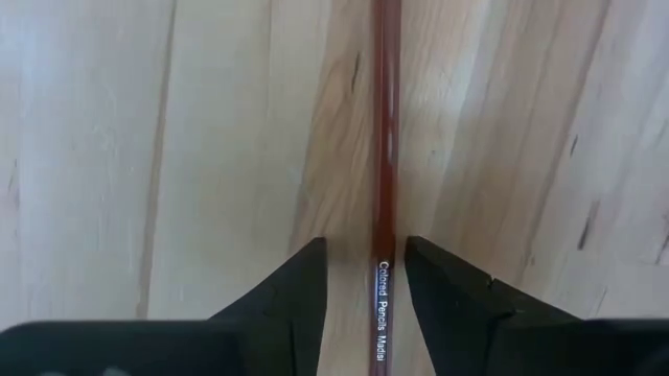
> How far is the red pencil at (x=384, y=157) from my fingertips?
0.030 meters
